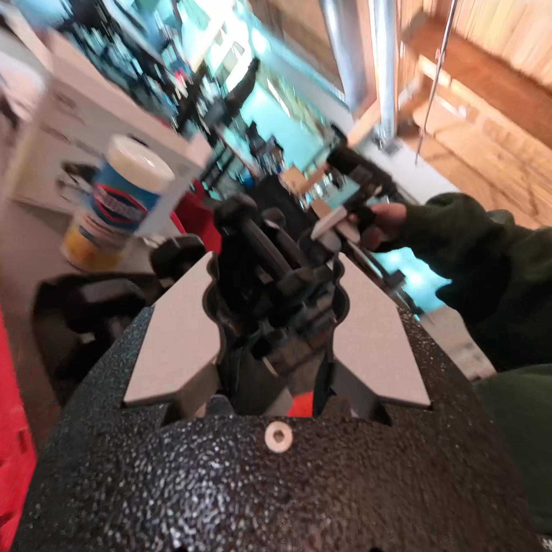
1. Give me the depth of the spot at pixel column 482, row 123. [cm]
357.8 cm, roughly.
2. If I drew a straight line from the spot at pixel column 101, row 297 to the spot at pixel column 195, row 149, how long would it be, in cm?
Around 39.9 cm, point to point.
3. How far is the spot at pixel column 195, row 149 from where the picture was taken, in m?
0.512 m.
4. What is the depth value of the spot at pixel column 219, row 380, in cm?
Approximately 7.3 cm.
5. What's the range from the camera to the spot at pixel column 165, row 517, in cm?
Around 4.0 cm.
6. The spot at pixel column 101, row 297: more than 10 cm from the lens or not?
Yes
